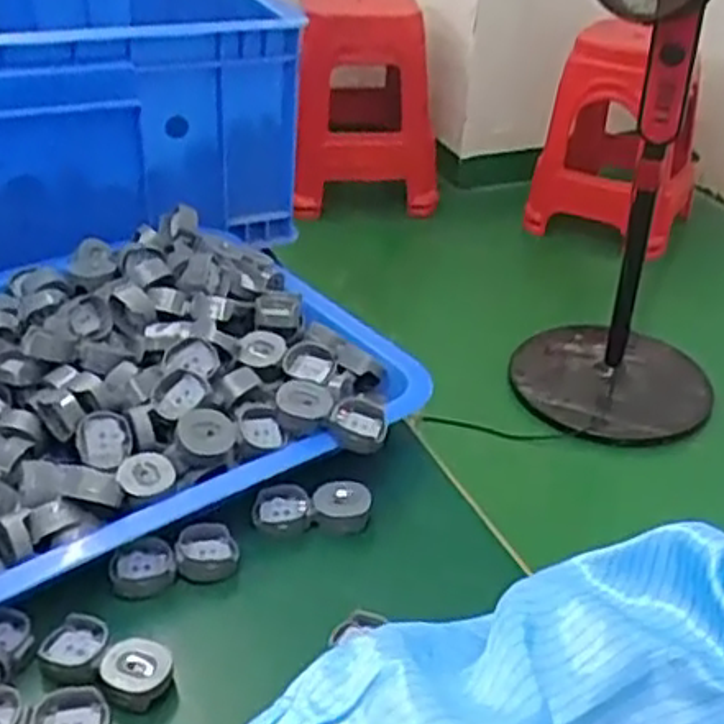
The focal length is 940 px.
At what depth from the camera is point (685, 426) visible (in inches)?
66.06

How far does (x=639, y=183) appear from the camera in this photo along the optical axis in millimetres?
1537

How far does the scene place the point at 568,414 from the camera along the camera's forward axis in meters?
1.713

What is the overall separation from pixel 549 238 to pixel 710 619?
2126 mm

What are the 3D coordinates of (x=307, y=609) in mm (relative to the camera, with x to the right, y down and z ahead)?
(-26, 120, 452)

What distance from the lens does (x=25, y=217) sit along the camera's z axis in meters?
0.626

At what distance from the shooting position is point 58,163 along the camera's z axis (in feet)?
2.011

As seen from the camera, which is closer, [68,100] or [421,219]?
[68,100]

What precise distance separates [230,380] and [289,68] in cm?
25.7

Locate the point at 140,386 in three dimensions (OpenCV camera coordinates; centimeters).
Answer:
(-11.3, 1.3, 48.0)

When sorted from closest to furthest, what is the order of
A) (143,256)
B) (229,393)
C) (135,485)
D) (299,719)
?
(299,719) → (135,485) → (229,393) → (143,256)

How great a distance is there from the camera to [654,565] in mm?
372

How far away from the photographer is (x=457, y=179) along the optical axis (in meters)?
2.507

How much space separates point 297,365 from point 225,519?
102 millimetres

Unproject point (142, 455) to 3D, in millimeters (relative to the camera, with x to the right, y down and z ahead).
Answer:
(-105, 45, 451)

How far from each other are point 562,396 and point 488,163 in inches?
37.10

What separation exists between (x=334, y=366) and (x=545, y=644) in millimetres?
218

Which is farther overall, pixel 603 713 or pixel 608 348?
pixel 608 348

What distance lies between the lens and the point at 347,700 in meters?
0.297

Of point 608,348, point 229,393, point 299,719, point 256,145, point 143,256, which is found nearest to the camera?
point 299,719

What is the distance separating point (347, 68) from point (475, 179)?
455 millimetres

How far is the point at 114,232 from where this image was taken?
0.653 m
